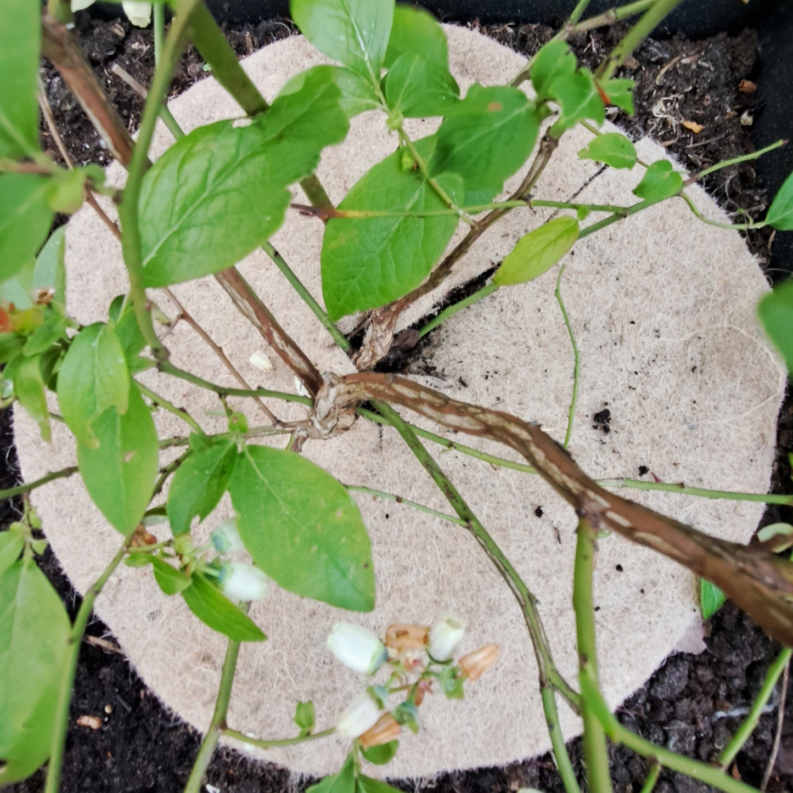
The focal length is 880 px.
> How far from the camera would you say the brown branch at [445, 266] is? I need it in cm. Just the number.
23.4
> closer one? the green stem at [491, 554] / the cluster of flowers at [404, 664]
cluster of flowers
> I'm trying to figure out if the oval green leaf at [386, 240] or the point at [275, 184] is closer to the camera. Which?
point at [275, 184]
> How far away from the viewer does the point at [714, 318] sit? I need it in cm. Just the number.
31.0
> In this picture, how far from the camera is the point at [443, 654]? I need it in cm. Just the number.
16.8
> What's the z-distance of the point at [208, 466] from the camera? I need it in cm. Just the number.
17.6
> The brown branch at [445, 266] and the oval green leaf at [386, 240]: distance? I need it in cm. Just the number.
4.5
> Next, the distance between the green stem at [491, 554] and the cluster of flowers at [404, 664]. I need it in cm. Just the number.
4.2
